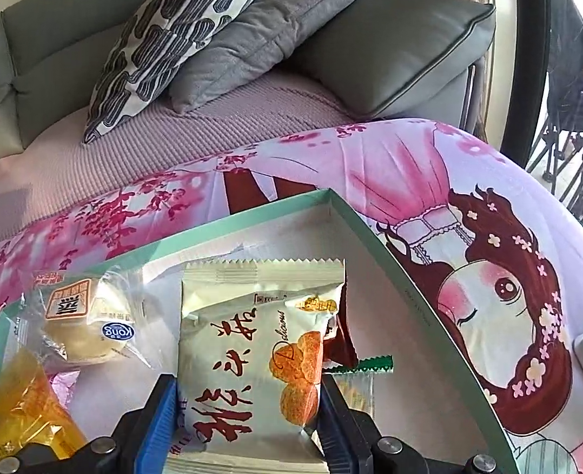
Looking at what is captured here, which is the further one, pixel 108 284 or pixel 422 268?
pixel 422 268

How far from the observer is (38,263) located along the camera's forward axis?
10.64 inches

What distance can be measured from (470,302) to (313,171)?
0.188 meters

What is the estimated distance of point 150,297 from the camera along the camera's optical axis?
222 mm

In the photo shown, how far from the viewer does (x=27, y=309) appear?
0.160 metres

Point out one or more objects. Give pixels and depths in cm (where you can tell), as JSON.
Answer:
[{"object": "shallow teal-rimmed box", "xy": [409, 287], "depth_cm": 18.4}, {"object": "clear-wrapped round pastry", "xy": [90, 330]}]

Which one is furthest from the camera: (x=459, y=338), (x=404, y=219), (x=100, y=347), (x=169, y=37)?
(x=169, y=37)

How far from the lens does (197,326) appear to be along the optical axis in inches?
4.50

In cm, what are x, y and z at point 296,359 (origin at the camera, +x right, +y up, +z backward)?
(0.2, -3.9, -10.2)

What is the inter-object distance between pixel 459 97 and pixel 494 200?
0.278m

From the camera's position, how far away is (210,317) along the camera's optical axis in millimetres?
116

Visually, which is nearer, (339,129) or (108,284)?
(108,284)

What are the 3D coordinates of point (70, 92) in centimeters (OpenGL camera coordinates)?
(-57.8, 43.6, -71.3)

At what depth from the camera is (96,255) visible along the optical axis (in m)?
0.266

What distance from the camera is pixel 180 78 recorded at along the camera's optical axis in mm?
452

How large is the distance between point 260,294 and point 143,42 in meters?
0.453

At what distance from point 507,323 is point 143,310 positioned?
0.251 metres

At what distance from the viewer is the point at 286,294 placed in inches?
4.74
